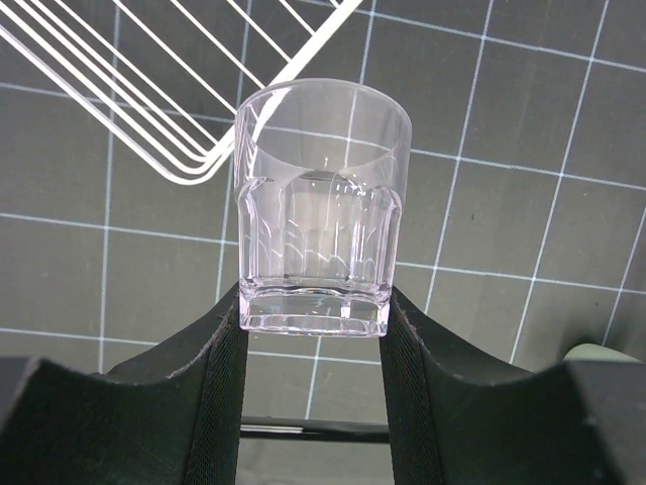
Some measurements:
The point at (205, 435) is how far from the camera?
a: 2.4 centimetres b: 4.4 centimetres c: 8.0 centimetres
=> c
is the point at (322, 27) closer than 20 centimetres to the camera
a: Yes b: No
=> b
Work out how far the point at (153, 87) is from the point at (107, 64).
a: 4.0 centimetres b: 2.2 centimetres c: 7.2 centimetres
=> a
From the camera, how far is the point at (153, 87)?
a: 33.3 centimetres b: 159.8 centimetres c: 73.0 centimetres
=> a
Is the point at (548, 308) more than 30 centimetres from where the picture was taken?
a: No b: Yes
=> b
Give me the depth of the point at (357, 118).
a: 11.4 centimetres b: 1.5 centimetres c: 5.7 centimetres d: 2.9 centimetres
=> a
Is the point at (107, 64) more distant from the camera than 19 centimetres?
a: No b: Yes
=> b
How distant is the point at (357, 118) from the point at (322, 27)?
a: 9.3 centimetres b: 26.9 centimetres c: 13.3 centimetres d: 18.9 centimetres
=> b
